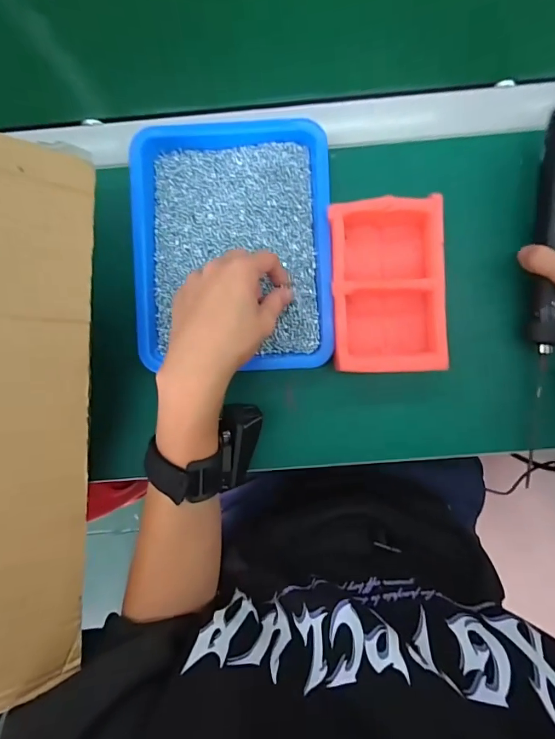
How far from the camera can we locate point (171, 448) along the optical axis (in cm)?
30.3

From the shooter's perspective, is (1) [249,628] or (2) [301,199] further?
(2) [301,199]

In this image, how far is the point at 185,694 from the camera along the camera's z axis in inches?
9.76

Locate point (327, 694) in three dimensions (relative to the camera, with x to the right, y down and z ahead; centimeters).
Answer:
(3.1, 20.0, 26.7)

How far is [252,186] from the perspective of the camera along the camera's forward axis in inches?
15.07

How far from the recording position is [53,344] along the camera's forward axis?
289 mm

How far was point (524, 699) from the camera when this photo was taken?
24.0cm

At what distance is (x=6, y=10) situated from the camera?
57.9cm

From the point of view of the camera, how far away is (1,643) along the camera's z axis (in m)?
0.286

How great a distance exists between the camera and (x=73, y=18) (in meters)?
0.712

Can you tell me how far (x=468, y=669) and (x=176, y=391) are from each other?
0.257m

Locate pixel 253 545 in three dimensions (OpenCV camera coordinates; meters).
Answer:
(-0.025, 0.190, 0.465)

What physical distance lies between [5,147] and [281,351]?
245mm

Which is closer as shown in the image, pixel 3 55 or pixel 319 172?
pixel 319 172

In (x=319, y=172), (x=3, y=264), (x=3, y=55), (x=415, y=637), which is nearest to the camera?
(x=3, y=264)

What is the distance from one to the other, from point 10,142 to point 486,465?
823mm

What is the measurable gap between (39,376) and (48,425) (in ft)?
0.108

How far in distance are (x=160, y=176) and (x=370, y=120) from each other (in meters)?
0.237

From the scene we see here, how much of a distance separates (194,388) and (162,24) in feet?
2.740

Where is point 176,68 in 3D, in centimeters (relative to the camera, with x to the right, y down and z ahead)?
(-20.2, -60.2, 82.0)

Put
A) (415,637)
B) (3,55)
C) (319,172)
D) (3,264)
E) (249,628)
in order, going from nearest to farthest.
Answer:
(3,264), (415,637), (249,628), (319,172), (3,55)

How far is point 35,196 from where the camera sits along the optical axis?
0.901ft

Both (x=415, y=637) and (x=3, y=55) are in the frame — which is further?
(x=3, y=55)
